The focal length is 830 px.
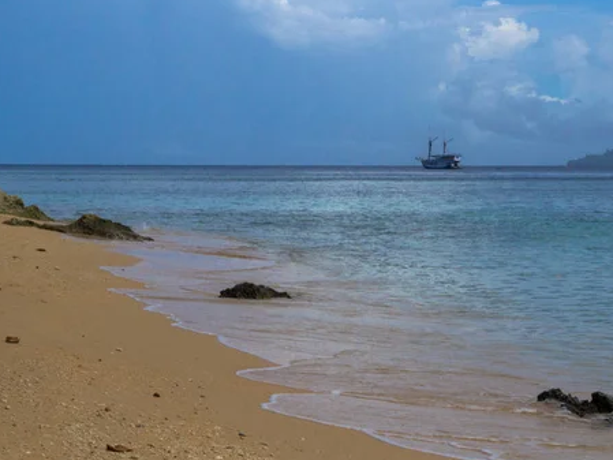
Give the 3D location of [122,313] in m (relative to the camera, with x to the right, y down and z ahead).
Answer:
(-2.63, 1.19, 11.76)

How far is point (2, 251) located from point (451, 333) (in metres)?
9.22

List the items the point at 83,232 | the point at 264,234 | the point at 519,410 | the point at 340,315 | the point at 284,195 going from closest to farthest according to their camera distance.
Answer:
the point at 519,410 < the point at 340,315 < the point at 83,232 < the point at 264,234 < the point at 284,195

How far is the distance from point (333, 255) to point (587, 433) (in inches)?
657

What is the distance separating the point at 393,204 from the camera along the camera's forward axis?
63346 mm

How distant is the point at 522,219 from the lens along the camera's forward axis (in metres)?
43.7

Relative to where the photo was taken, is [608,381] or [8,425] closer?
[8,425]

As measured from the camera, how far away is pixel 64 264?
16672 mm

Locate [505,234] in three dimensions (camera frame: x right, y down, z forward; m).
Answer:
(8.03, 0.16, 33.42)

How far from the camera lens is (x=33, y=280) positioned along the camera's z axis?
1330 centimetres

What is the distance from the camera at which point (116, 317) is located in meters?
11.3

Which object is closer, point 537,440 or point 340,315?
point 537,440

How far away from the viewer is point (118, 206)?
169 feet

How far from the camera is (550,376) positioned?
949cm

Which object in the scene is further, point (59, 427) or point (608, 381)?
point (608, 381)

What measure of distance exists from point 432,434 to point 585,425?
153cm

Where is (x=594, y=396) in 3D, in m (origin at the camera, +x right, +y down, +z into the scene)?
(2.74, 1.58, 7.91)

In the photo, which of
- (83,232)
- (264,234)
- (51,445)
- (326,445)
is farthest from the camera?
(264,234)

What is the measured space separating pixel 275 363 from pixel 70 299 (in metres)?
4.16

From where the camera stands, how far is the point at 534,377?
938 centimetres

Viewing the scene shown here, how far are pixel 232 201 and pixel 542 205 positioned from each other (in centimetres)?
2318

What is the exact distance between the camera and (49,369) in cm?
747

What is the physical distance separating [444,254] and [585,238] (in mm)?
9800
